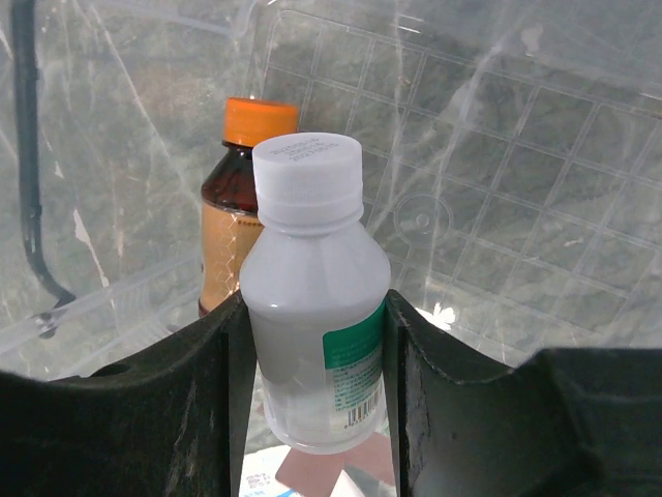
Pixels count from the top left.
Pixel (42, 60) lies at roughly twenty-two centimetres from the camera.
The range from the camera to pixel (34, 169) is twenty-five centimetres.
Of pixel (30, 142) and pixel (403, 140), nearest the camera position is pixel (403, 140).
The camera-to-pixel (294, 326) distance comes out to eleven centimetres.
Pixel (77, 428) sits five centimetres from the camera.
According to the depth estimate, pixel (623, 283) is sixteen centimetres from the camera.
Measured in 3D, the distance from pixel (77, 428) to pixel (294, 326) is six centimetres.
